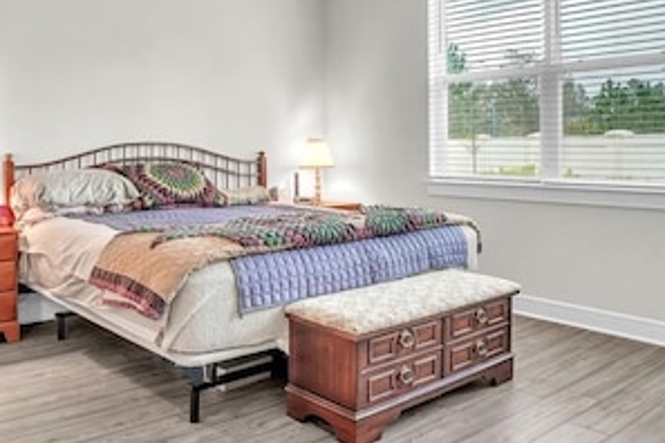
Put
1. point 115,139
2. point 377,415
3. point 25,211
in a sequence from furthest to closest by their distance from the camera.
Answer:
point 115,139, point 25,211, point 377,415

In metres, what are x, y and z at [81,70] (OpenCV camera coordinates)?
(-1.74, -1.05, 4.33)

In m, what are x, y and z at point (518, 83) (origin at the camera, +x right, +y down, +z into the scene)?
(1.27, -0.97, 4.55)

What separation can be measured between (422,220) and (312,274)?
839 millimetres

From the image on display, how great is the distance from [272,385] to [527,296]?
82.5 inches

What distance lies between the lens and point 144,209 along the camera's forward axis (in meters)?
4.08

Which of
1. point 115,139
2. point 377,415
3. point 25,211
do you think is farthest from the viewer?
point 115,139

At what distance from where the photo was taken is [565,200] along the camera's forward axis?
14.1 feet

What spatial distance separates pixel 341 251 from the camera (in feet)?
10.1

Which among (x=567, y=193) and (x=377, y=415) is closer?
(x=377, y=415)

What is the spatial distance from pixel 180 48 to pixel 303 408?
309 cm

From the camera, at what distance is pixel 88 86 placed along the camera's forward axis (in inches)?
173

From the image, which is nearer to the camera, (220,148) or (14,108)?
(14,108)

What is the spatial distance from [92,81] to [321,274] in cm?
248

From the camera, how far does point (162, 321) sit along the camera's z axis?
268 cm

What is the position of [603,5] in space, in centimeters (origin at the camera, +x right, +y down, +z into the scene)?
(166, -134, 404)

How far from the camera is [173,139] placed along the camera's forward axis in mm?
4889

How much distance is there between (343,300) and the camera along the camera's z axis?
2863 millimetres

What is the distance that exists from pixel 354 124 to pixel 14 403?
3526 mm

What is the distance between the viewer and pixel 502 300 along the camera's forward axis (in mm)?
3251

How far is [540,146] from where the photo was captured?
175 inches

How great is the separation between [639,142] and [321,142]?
240cm

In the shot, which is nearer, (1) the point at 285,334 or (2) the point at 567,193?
(1) the point at 285,334
